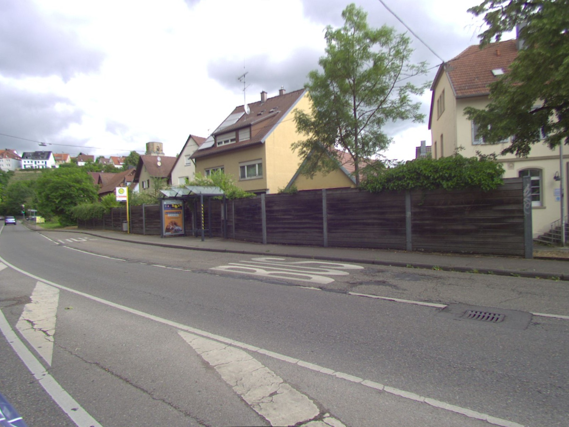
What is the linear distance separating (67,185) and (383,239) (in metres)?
39.1

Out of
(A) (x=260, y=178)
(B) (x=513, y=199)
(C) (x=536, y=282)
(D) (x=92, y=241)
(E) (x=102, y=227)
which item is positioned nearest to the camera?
(C) (x=536, y=282)

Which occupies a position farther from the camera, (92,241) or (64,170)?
(64,170)

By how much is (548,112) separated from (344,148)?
6881 mm

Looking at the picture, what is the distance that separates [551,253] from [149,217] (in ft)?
69.7

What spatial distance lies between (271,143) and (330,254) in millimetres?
18589

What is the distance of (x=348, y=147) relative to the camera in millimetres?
13217

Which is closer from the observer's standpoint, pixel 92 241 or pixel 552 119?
pixel 552 119

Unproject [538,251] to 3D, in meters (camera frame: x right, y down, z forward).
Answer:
(6.55, 0.96, 9.51)

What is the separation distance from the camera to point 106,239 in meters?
23.9

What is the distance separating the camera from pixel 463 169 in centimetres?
1018

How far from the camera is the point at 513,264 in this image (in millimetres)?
8409

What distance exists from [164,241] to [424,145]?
41.3 meters

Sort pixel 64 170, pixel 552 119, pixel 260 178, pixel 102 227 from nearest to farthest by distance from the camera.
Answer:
pixel 552 119 → pixel 260 178 → pixel 102 227 → pixel 64 170

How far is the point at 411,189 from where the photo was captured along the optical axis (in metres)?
11.1

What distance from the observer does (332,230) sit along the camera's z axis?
12.9 m

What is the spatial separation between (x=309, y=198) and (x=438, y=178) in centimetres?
467

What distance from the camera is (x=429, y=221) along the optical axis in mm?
10885

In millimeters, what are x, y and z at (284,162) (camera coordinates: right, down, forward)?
(-33, -4132, 29839)

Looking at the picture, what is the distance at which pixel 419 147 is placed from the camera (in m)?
50.0

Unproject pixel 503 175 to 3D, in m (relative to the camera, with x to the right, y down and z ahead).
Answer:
(5.83, -0.99, 9.79)

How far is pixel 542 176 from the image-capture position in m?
20.8

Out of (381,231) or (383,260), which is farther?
(381,231)
